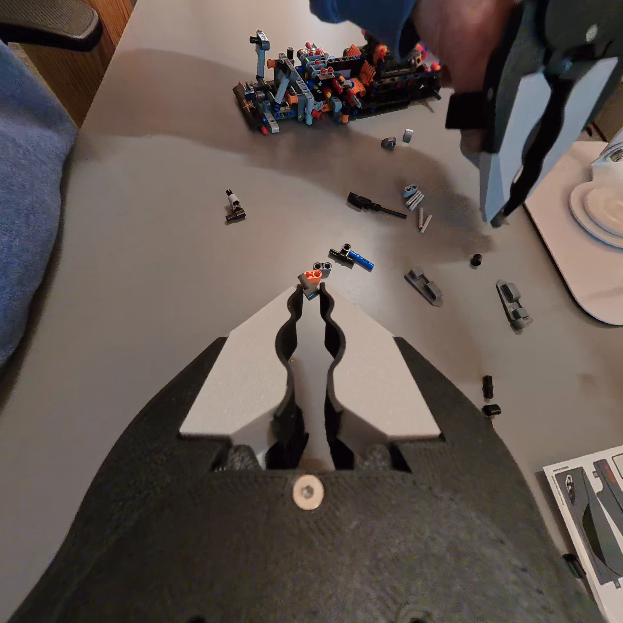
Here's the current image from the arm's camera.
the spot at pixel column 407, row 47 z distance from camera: 21.3 cm.
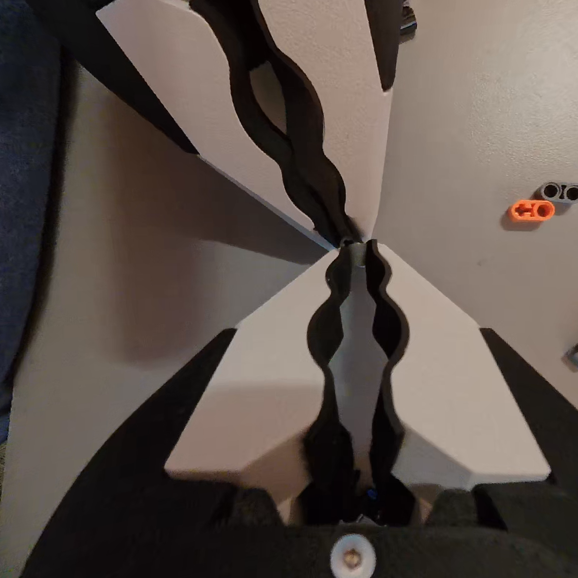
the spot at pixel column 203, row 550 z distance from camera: 5.3 cm.
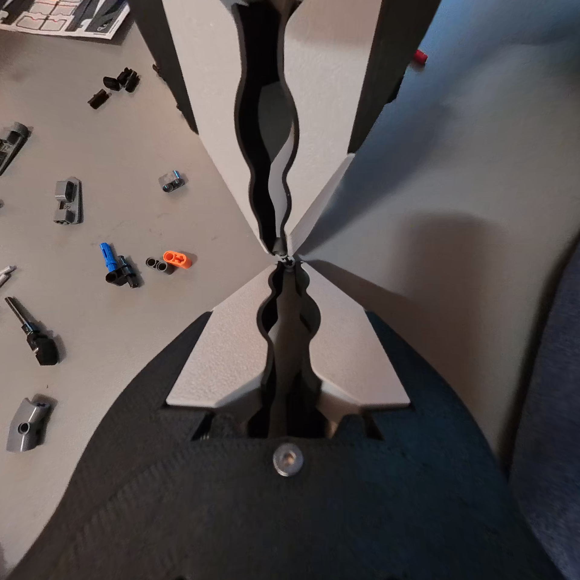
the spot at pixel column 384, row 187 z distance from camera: 16.2 cm.
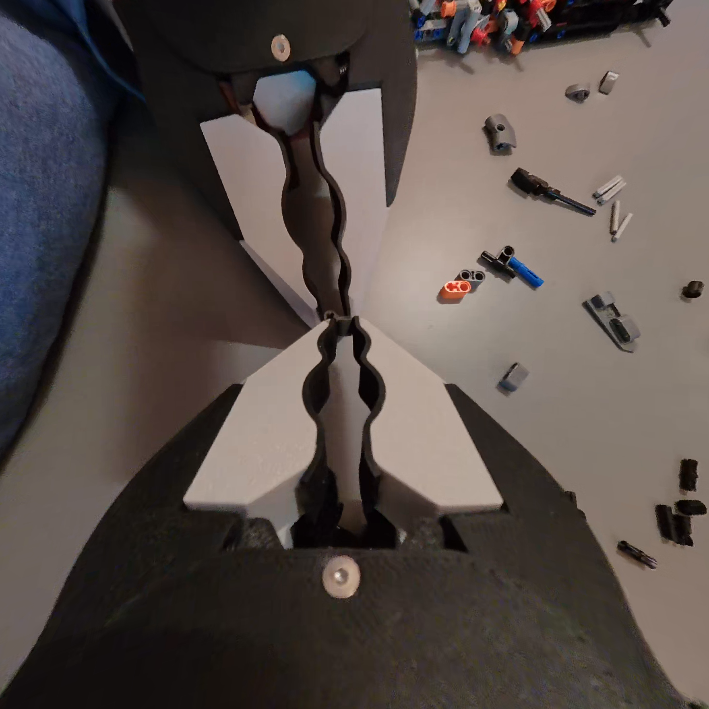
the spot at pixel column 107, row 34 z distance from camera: 15.7 cm.
